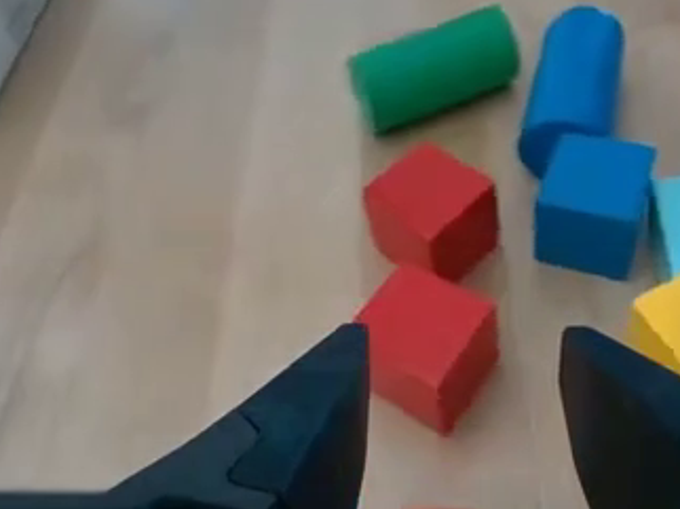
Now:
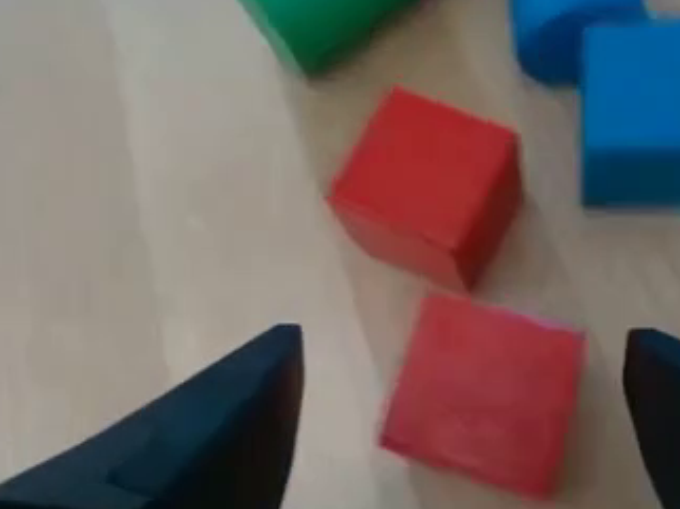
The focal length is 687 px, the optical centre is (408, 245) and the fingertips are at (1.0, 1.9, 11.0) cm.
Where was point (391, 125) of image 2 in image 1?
[416, 159]
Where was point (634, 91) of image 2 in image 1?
[576, 176]
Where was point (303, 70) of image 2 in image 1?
[375, 129]
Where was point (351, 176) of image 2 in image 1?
[379, 182]
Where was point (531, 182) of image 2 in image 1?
[504, 234]
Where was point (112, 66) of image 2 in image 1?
[251, 99]
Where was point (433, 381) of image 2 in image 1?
[390, 313]
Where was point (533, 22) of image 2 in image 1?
[529, 125]
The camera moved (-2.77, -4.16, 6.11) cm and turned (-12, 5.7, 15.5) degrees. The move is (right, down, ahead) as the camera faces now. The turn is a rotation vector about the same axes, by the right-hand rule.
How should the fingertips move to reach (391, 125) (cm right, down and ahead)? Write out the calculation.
Match in image 1: (416, 159)
Lens distortion: small
Corrected for the turn = (416, 159) rotated by (12, -5.7, -15.5) degrees = (302, 18)
Shift in y = 18 − 125 = -107 px
Pixels from centre = 18 − 245 = -227 px
Depth = (focal length × move down − pixels from centre × move ahead) ÷ shift = (687 × (-4.16) − (-227) × 6.11) ÷ (-107) = (-2857.92 − (-1386.97)) ÷ (-107) = -1470.95 ÷ (-107) = 13.7 cm
Right of the camera = (x − centre x) × depth ÷ focal length = (391 − 408) × 13.7 ÷ 687 = -0.3 cm
Down from the camera = (y − centre y) × depth ÷ focal length = (125 − 245) × 13.7 ÷ 687 = -2.4 cm
Offset = (right, down, depth) − fingertips = (-0.3, -2.4, 13.7) − (1.0, 1.9, 11.0) = (-1.3, -4.3, 2.7) cm
Between the fingers? no
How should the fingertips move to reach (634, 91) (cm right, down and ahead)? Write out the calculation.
Match in image 1: (576, 176)
Lens distortion: small
Corrected for the turn = (576, 176) rotated by (12, -5.7, -15.5) degrees = (467, -6)
Shift in x = 467 − 634 = -167 px
Pixels from centre = 467 − 408 = 59 px
Depth = (focal length × move right − pixels from centre × move ahead) ÷ shift = (687 × (-2.77) − 59 × 6.11) ÷ (-167) = (-1902.99 − 360.49) ÷ (-167) = -2263.48 ÷ (-167) = 13.6 cm
Right of the camera = (x − centre x) × depth ÷ focal length = (634 − 408) × 13.6 ÷ 687 = 4.5 cm
Down from the camera = (y − centre y) × depth ÷ focal length = (91 − 245) × 13.6 ÷ 687 = -3.0 cm
Offset = (right, down, depth) − fingertips = (4.5, -3.0, 13.6) − (1.0, 1.9, 11.0) = (3.5, -4.9, 2.6) cm
Between the fingers? no
